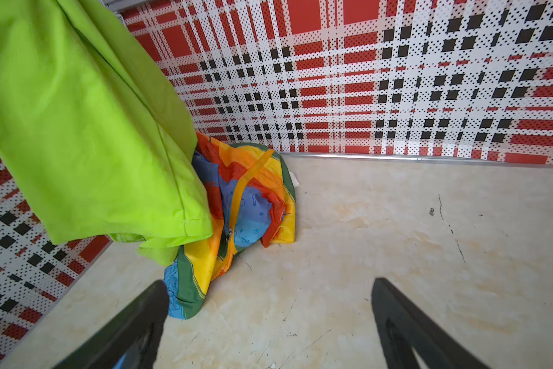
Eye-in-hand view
Prompt: Do we move right or left to line up with the lime-green cloth at (x=80, y=113)?
Options: right | left
Response: left

Prompt: Report the distance the lime-green cloth at (x=80, y=113) lies ahead of the fingertips along the gripper's heading.
Options: 9 centimetres | 17 centimetres
Response: 17 centimetres

Prompt: In the wrist-mounted camera's frame, is an up or a down shift needed to point at the lime-green cloth at (x=80, y=113)?
Options: down | up
Response: up

